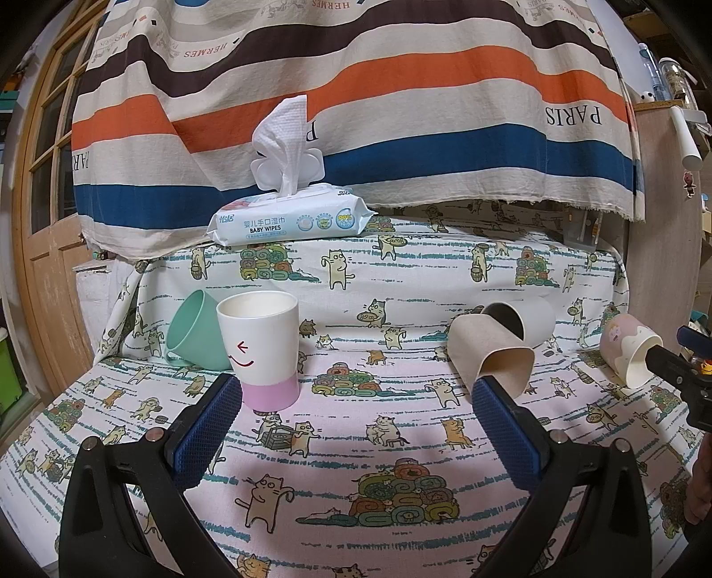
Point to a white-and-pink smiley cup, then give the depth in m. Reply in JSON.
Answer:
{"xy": [260, 351], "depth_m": 0.220}

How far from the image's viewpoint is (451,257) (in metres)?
0.352

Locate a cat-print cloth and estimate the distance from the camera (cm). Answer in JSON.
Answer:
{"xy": [356, 445], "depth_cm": 20.9}

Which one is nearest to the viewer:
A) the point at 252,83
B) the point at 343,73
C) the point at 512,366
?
the point at 512,366

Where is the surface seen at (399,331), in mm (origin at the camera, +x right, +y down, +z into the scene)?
(64, 50, 386)

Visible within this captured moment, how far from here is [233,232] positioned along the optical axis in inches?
12.54

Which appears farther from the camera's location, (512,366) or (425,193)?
(425,193)

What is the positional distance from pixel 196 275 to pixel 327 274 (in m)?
0.192

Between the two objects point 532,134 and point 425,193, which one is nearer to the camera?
point 532,134

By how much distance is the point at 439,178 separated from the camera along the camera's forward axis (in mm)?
373

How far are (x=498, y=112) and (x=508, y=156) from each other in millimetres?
68

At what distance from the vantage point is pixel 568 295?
1.251ft

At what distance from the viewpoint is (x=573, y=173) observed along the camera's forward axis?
322mm

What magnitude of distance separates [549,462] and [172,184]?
45.4 centimetres

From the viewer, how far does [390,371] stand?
318 mm

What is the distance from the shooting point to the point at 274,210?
12.49 inches

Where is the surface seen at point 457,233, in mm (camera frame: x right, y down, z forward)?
(170, -104, 420)

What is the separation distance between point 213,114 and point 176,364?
1.192 ft

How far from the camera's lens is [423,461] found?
0.187 metres
